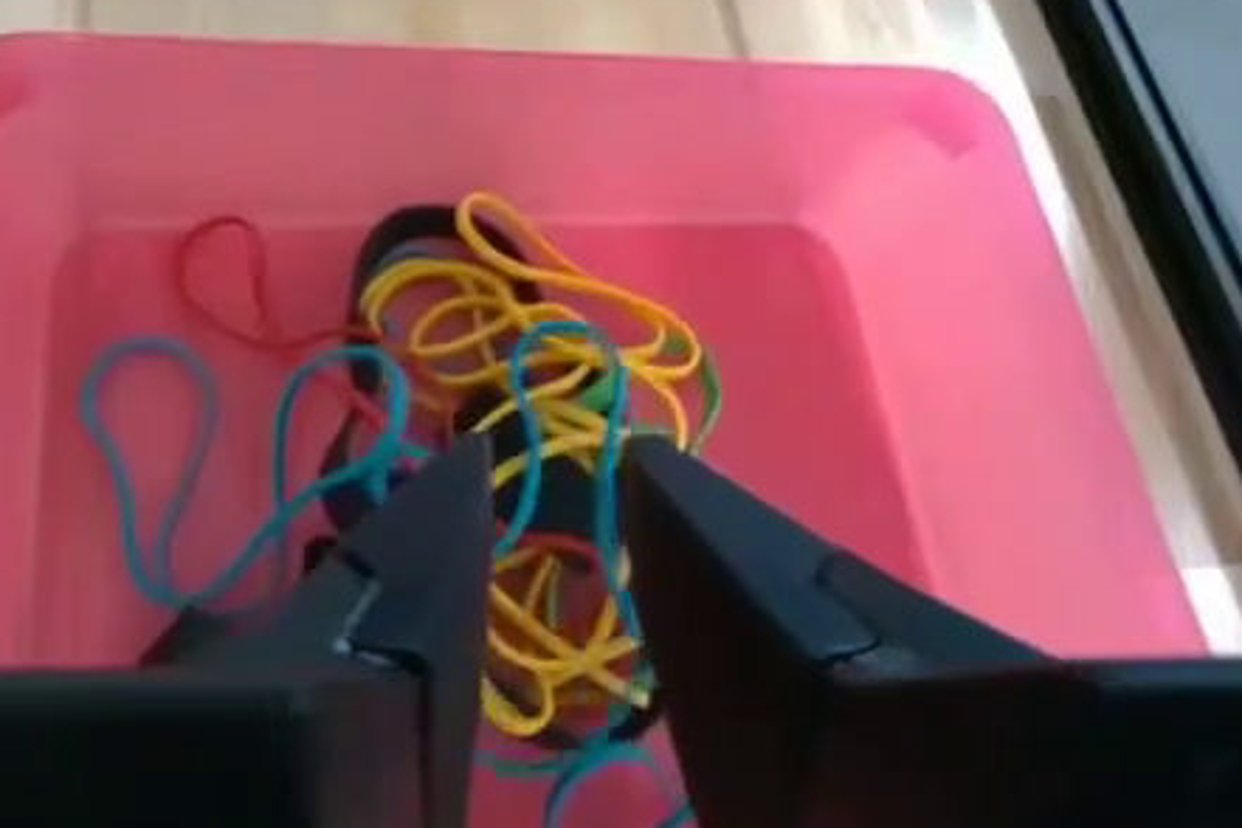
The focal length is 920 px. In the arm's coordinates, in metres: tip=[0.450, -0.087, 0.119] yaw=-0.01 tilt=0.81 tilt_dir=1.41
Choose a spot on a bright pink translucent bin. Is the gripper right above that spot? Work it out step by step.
Bright pink translucent bin: pixel (798, 195)
Spot straight below the gripper: (451, 624)
Offset right in the picture ≈ 0.100 m
Offset up in the picture ≈ 0.125 m
Picture right, in the arm's axes = (cos(yaw), sin(yaw)) = (cos(-0.01), sin(-0.01)) = (1.000, -0.010)
Picture up, in the arm's axes = (-sin(yaw), cos(yaw)) = (0.010, 1.000)
Move = offset right · picture right + offset up · picture up = 0.100 · (1.000, -0.010) + 0.125 · (0.010, 1.000) = (0.101, 0.124) m
Goal = tip + move = (0.450, -0.087) + (0.101, 0.124) = (0.551, 0.037) m
Distance to move = √(0.101² + 0.124²) = 0.160 m
Lined up (within 0.02 m)? 0.160 ≥ 0.02, so no
